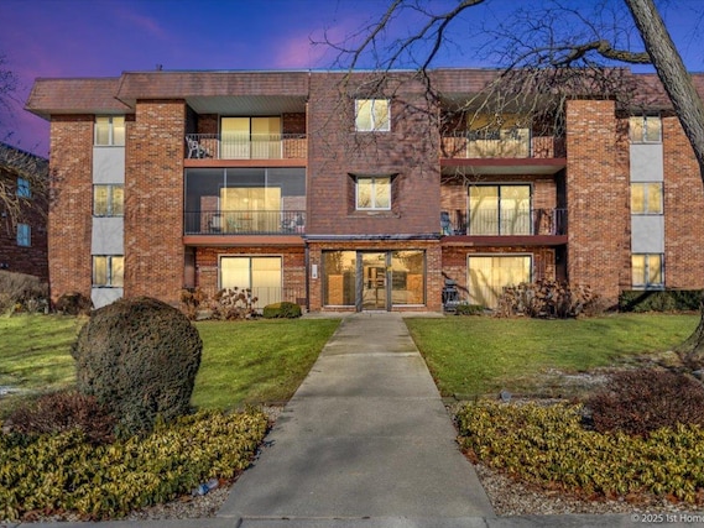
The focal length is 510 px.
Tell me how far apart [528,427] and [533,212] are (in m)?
16.6

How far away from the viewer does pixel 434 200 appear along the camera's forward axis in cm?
1933

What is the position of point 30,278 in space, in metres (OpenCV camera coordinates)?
(-13.09, 0.60, 21.24)

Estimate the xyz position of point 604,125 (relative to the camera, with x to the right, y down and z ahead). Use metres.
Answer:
(9.66, -5.31, 19.27)

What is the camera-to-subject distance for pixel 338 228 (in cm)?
1945

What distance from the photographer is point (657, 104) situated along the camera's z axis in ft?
63.2

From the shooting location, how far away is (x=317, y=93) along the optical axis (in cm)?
1985

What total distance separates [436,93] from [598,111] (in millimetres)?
6376

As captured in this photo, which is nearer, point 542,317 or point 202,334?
point 202,334

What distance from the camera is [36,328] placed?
1501 cm

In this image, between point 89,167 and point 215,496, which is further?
point 89,167

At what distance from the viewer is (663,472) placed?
4.00m

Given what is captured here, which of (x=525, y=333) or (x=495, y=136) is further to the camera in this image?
(x=495, y=136)

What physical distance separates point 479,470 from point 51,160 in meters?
22.9

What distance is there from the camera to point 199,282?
21485 mm

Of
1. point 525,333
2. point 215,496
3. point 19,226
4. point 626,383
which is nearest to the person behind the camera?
point 215,496

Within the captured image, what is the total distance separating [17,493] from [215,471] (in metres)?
1.45

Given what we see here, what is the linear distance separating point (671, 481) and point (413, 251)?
16.0 metres

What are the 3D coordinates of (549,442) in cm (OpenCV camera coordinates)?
(184, 166, 470)

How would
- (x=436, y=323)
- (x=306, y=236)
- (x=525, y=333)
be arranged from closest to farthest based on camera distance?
1. (x=525, y=333)
2. (x=436, y=323)
3. (x=306, y=236)

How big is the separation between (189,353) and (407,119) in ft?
52.1

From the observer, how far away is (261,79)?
19803 mm

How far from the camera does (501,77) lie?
41.7 feet
